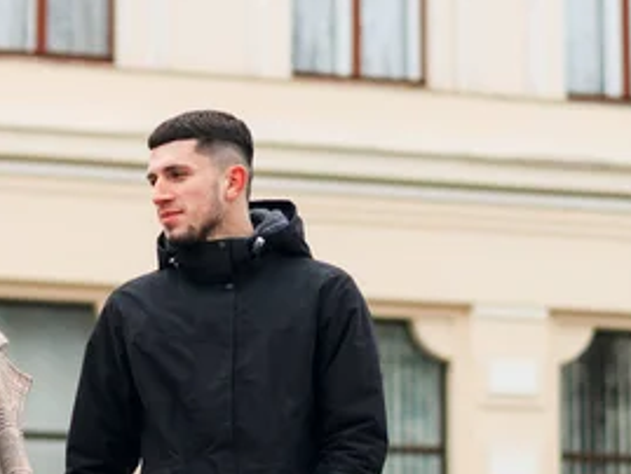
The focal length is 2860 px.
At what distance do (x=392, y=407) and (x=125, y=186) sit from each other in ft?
7.56

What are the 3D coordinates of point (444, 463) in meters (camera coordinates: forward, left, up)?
(19.15, -0.86, -1.51)

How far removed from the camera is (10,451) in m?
6.29

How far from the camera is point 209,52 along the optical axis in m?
19.0

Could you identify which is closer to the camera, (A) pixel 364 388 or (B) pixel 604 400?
(A) pixel 364 388

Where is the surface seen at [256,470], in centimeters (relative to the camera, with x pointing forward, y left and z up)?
(631, 13, -51)

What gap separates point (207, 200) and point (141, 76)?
12271 millimetres

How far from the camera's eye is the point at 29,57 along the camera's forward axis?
18.7 m

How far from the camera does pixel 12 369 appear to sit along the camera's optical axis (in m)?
6.50

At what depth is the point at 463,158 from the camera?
63.0 feet

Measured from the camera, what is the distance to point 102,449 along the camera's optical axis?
6.53m

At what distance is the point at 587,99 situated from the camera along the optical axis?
65.1 feet

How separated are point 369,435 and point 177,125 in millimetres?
842

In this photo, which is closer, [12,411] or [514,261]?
[12,411]

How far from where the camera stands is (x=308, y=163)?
18.8 metres

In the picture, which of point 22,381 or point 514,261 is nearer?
point 22,381

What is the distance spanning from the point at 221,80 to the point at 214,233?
1239 cm

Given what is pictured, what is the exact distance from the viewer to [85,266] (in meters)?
18.4

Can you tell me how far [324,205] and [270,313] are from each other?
12428 millimetres

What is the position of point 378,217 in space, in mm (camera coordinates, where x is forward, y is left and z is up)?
(19020, -420, 132)

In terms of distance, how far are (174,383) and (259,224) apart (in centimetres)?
48
